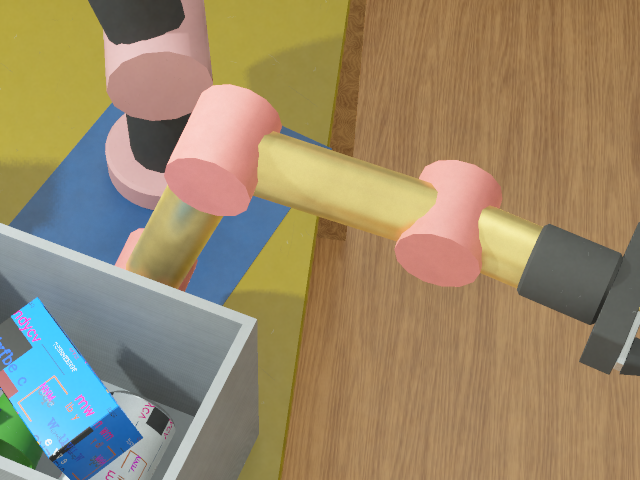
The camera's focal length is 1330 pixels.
need distance the box at (60, 395) to the surface at (22, 288)
(a) 0.16 m (b) 0.08 m
(a) 0.16 m
How far away from the viewer does the box at (60, 395) sit?
(a) 1.75 m (b) 0.68 m (c) 1.09 m
(c) 1.09 m
How far from the surface at (412, 102) is the surface at (98, 424)?
(a) 2.47 m (b) 1.71 m (c) 1.18 m (d) 0.82 m
(b) 1.71 m
Given the surface at (412, 102) and the surface at (22, 288), return the one closer to the camera.
(a) the surface at (412, 102) (b) the surface at (22, 288)
(b) the surface at (22, 288)
What's the distance from my viewpoint to the surface at (406, 119)?
(a) 4.41 m (b) 7.29 m (c) 1.61 m (d) 2.67 m
(d) 2.67 m
closer to camera: the surface at (623, 476) or the surface at (98, 424)?
(a) the surface at (623, 476) (b) the surface at (98, 424)
(b) the surface at (98, 424)
